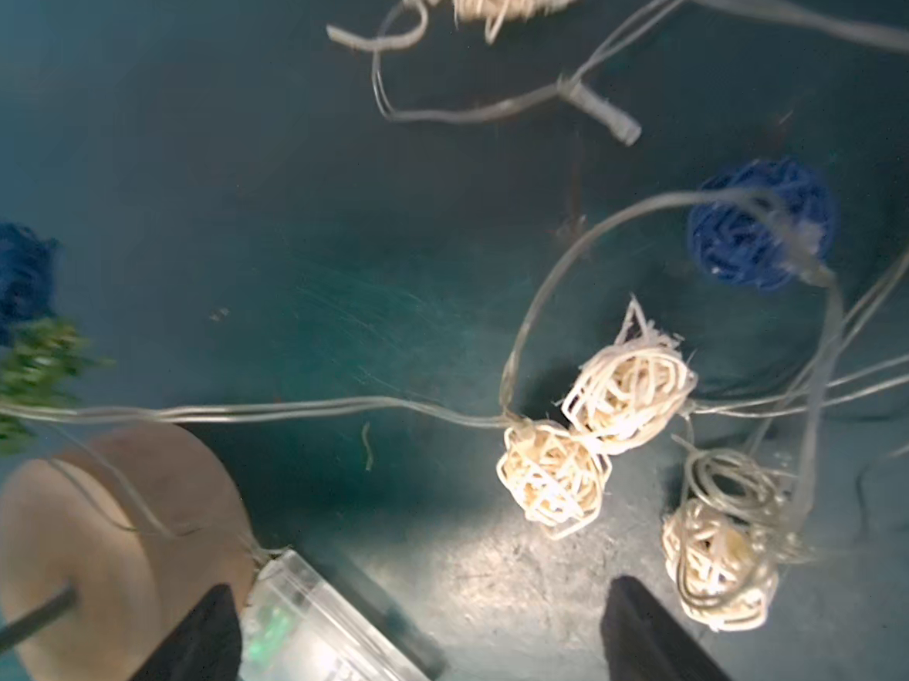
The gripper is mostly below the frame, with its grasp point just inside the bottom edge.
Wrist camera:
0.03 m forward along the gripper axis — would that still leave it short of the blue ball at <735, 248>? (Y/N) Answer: Y
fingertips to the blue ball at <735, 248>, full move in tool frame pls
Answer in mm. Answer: right by 83, up by 43, forward by 74
